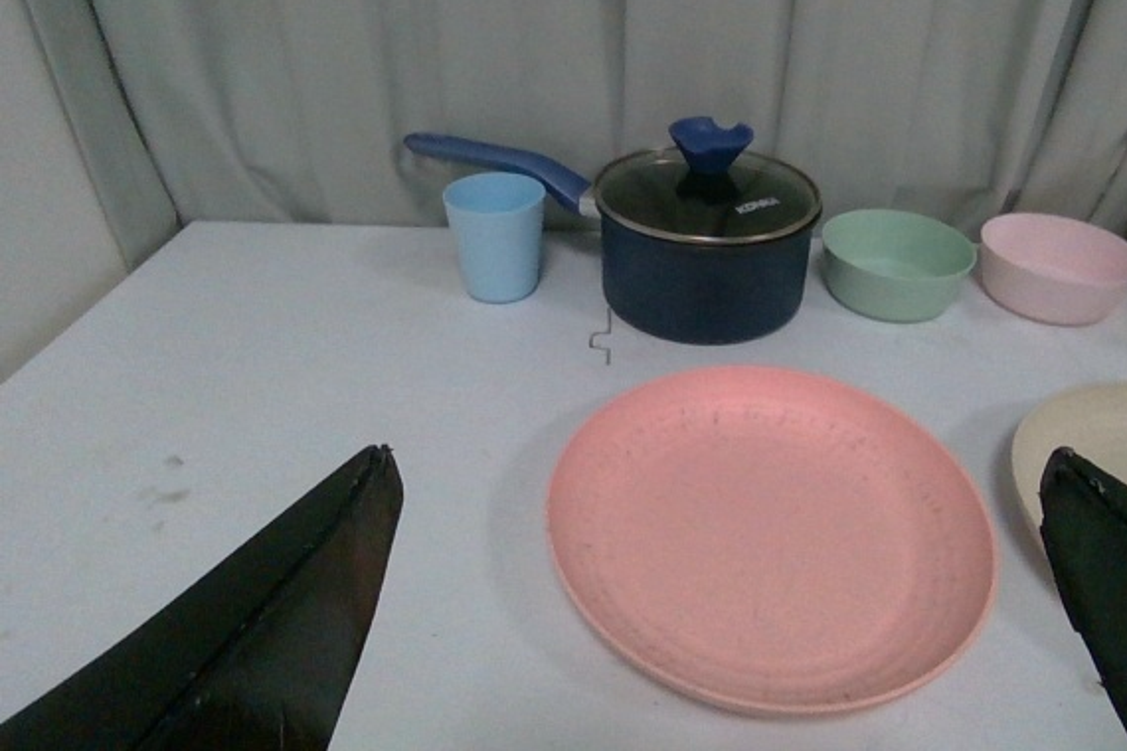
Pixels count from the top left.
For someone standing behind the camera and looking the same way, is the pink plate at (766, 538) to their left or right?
right
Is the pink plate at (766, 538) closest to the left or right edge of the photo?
right
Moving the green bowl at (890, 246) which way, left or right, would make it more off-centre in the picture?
right
